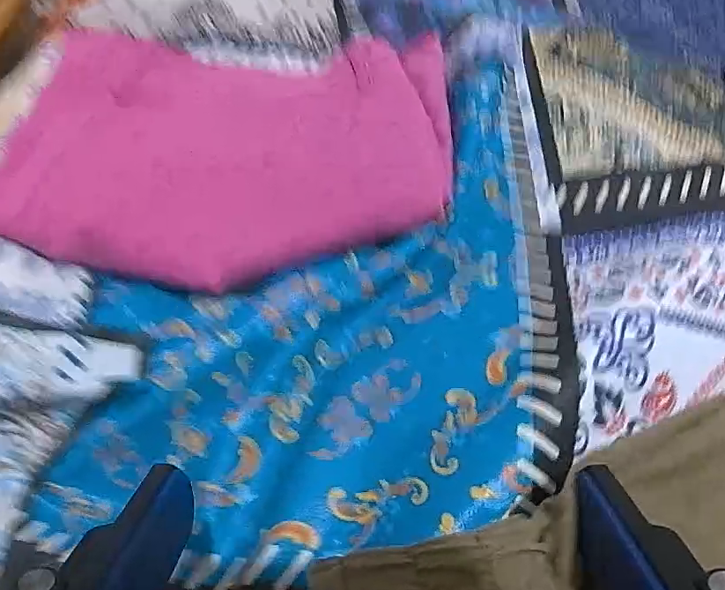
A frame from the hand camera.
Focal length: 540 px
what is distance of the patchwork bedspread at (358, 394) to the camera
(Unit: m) About 0.178 m
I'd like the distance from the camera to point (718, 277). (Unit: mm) About 170 mm
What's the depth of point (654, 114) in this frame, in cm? About 23.2 cm
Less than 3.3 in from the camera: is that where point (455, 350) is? No
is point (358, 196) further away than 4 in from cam Yes
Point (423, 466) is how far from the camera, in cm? About 15.0 cm
